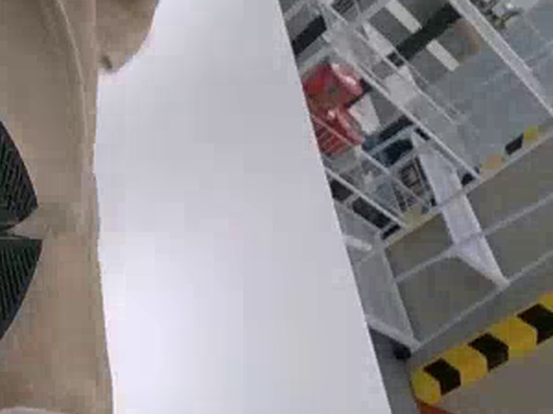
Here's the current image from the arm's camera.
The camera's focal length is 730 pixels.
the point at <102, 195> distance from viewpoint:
48 cm
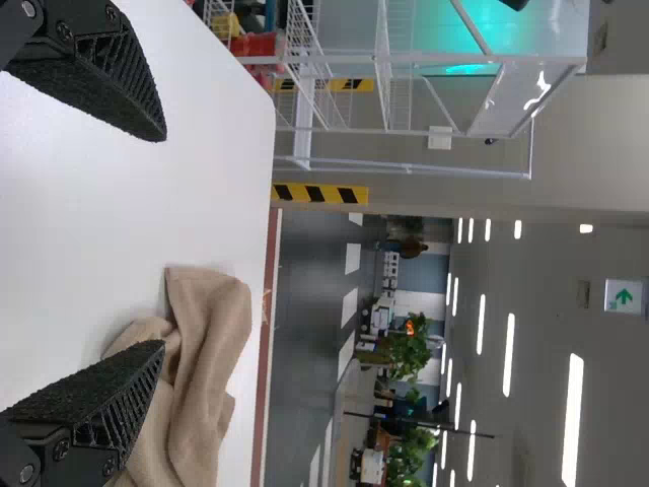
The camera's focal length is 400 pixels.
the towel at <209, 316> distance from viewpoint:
44 cm
